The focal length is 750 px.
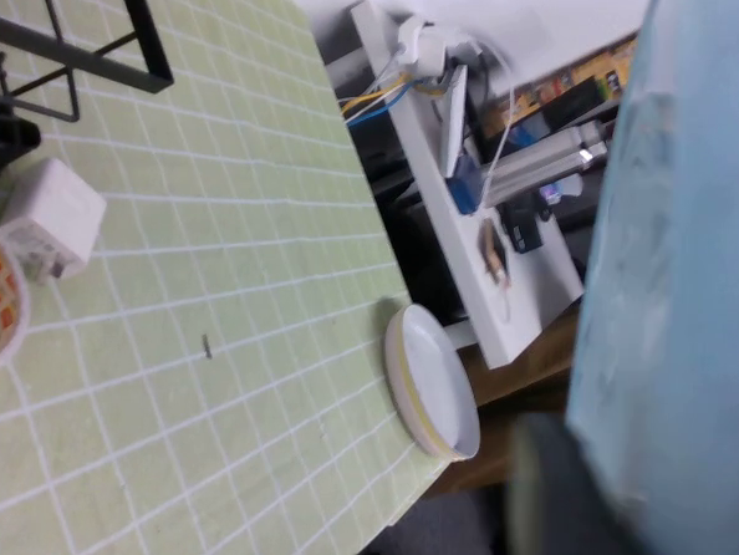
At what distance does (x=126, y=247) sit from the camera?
506 mm

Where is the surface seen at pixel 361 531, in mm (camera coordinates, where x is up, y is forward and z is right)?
(-220, 649, -7)

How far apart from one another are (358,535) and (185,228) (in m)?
0.298

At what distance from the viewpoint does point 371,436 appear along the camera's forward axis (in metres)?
0.735

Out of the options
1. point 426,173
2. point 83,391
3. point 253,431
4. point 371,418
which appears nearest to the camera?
point 83,391

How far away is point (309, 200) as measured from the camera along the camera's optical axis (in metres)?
0.808

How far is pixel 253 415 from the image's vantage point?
56.7 cm

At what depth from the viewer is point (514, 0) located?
1284 mm

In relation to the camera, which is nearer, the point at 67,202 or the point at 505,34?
the point at 67,202

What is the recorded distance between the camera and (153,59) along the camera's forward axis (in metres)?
0.463

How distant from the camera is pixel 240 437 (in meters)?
0.542

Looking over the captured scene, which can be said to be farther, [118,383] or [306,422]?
[306,422]

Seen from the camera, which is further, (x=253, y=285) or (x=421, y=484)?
(x=421, y=484)

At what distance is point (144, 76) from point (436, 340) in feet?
2.134

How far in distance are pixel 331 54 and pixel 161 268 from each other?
810mm

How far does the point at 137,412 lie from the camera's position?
1.500 feet

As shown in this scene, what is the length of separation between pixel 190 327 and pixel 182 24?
322mm

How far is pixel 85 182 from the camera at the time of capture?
45.1 cm

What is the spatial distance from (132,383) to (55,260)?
0.092 meters

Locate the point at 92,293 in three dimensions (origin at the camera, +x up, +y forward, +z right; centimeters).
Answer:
(-1.0, 46.1, -17.0)

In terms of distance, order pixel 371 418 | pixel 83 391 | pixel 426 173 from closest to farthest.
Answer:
1. pixel 83 391
2. pixel 371 418
3. pixel 426 173

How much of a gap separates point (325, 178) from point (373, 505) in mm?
381

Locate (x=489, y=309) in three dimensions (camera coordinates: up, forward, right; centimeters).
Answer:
(-4.8, 114.3, 18.2)
